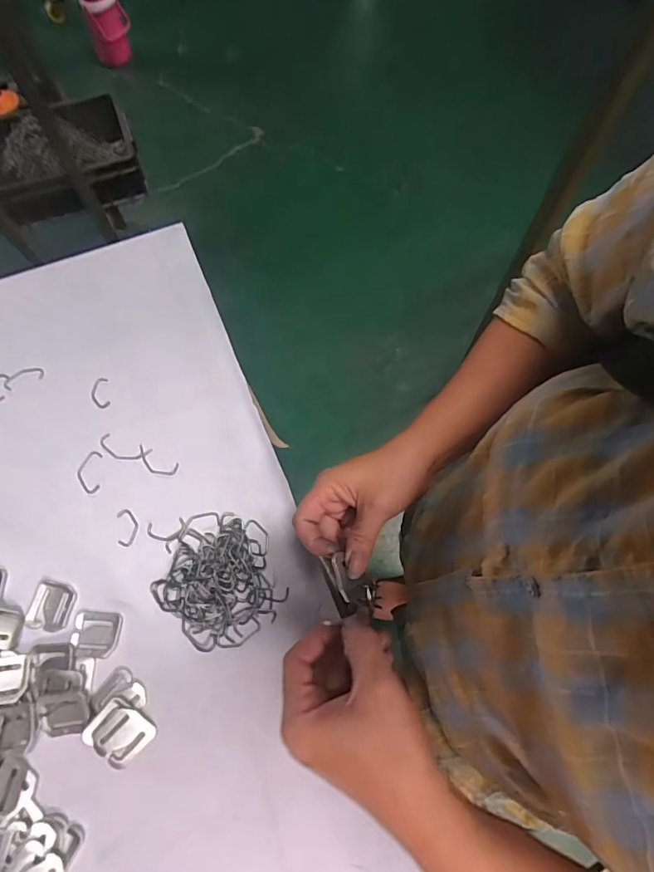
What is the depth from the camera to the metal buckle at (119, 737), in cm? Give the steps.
Opposite edges: (141, 708), (100, 756)
Actual span parallel to the image plane ≈ 5.0 cm
Span in the image = √((141 - 100)² + (756 - 708)²) = 63 px
Focal length ≈ 470 px
Distance = focal length · actual span / span in the image = 470 · 5.0 / 63 = 37.3 cm
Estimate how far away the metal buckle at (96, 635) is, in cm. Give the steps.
Opposite edges: (71, 635), (119, 635)
Actual span parallel to the image plane ≈ 4.1 cm
Span in the image = 119 - 71 = 48 px
Distance = focal length · actual span / span in the image = 470 · 4.1 / 48 = 40.1 cm
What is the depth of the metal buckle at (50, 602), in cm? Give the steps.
Opposite edges: (60, 581), (42, 630)
Actual span parallel to the image plane ≈ 4.4 cm
Span in the image = √((60 - 42)² + (630 - 581)²) = 52 px
Distance = focal length · actual span / span in the image = 470 · 4.4 / 52 = 39.8 cm
